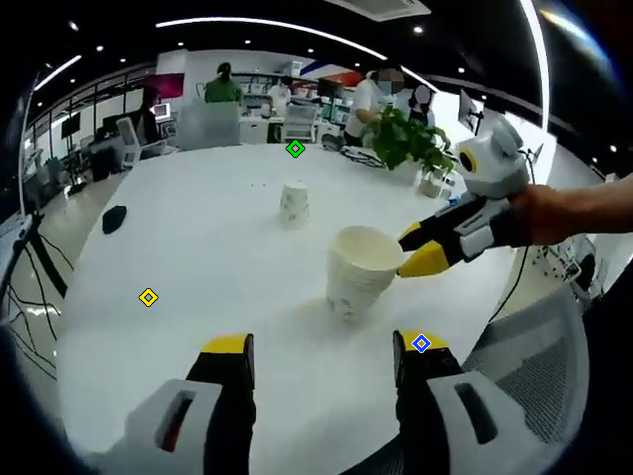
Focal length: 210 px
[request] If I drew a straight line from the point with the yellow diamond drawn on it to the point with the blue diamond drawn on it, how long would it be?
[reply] Approx. 33.2 cm
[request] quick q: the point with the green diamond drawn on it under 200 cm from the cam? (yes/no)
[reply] Yes
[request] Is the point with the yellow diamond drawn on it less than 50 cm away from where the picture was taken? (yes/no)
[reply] Yes
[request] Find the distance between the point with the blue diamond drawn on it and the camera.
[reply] Approx. 8.3 cm
